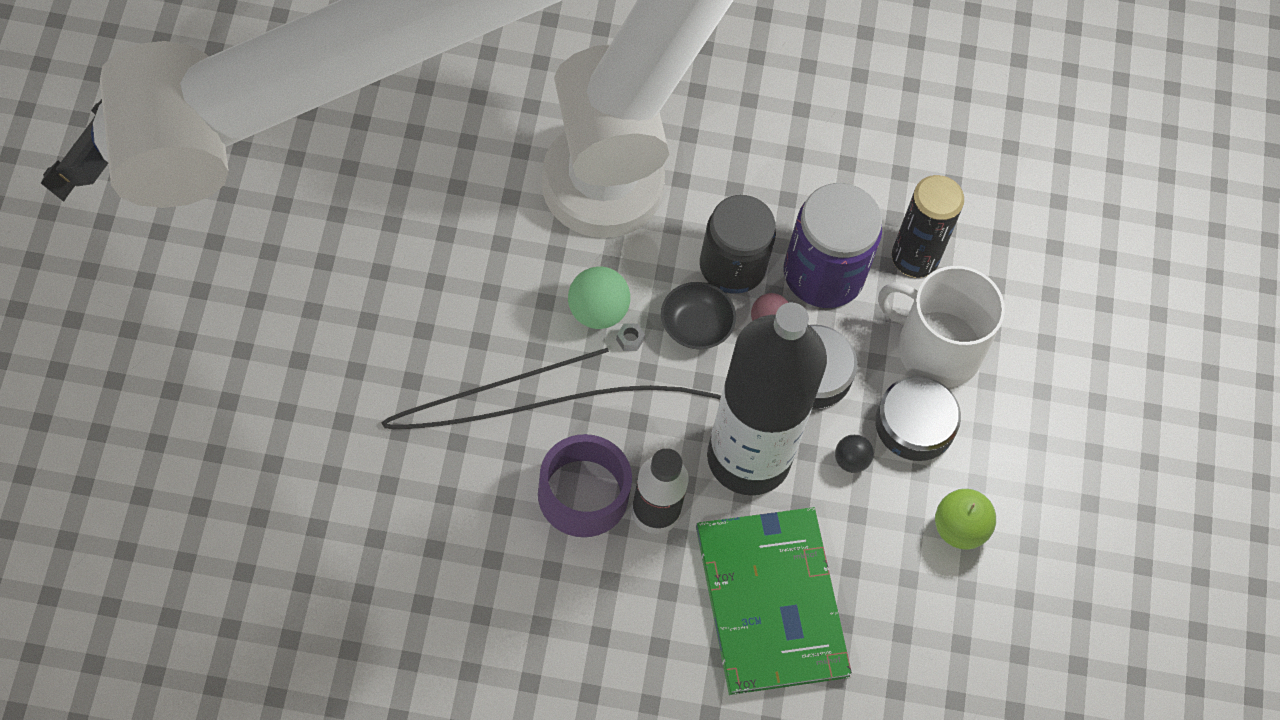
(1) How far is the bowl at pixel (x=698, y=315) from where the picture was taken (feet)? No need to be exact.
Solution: approximately 8 ft
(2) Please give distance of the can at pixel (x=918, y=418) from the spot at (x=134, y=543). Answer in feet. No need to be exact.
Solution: approximately 3 ft
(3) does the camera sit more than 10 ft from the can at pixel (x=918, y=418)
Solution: nope
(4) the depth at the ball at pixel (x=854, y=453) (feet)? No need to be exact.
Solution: approximately 7 ft
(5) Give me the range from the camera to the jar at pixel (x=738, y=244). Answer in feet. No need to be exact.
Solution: approximately 7 ft
